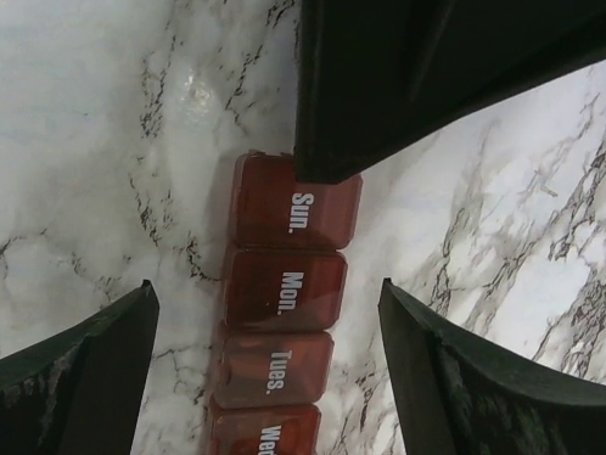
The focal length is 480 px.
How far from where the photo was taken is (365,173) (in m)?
0.18

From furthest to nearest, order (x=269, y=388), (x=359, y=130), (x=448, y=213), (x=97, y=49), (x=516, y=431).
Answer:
(x=448, y=213), (x=269, y=388), (x=97, y=49), (x=359, y=130), (x=516, y=431)

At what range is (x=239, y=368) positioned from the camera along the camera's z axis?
0.15 m

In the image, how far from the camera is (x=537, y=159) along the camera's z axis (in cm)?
20.2

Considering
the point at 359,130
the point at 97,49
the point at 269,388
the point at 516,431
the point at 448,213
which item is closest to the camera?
the point at 516,431

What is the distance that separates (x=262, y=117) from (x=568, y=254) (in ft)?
0.52

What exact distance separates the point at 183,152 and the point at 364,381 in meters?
0.12

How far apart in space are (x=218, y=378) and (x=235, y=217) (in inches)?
2.17

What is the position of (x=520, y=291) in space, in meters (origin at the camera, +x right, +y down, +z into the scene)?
(0.098, 0.029, 0.218)

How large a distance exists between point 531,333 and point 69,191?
8.17 inches

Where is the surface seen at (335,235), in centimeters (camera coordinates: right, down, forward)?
(1.0, 0.3, 15.3)

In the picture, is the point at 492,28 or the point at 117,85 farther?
the point at 117,85

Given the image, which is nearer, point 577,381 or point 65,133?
point 577,381

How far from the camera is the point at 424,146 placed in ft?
0.60

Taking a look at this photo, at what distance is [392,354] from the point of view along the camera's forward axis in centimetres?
13.5

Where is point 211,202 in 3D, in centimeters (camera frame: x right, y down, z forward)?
(-3.1, -0.8, 16.1)

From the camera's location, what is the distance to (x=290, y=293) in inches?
6.05

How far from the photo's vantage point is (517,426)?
0.06 m

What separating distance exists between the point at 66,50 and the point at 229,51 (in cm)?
4.8

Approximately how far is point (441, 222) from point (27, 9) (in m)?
0.16

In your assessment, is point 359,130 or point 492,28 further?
point 359,130

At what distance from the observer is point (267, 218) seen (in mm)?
145

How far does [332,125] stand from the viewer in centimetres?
11.2
